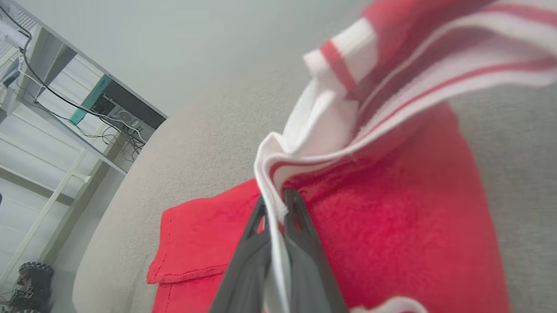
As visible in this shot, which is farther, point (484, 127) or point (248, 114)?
point (248, 114)

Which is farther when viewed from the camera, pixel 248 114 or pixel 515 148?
pixel 248 114

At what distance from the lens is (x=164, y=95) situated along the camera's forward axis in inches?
39.14

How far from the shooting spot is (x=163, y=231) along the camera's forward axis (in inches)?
11.52

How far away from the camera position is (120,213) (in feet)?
1.58

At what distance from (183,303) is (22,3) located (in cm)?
103.0

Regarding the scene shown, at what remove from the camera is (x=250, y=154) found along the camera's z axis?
0.29 m

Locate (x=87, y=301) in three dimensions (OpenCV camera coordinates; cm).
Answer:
(-28.6, 21.8, 37.7)

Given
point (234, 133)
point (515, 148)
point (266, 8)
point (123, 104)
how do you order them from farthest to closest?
point (123, 104) → point (266, 8) → point (234, 133) → point (515, 148)

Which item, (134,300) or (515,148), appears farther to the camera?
(134,300)

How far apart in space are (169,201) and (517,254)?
36.2 centimetres

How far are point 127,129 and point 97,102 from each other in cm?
18.4

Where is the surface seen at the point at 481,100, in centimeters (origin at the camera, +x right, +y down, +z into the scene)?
(12.7, -3.5, 15.9)

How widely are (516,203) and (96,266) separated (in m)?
0.54

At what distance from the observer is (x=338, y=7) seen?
0.59m

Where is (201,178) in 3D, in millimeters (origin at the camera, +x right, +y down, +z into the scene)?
(-100, 29, 338)

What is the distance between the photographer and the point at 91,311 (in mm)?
357

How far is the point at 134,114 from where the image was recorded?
1.33 meters

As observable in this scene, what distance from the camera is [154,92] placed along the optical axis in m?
0.97

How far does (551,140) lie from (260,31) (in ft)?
2.22

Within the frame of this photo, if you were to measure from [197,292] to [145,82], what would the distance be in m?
0.91

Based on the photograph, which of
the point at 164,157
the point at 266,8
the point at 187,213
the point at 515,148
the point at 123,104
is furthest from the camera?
the point at 123,104

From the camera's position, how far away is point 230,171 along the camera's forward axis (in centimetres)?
29.7
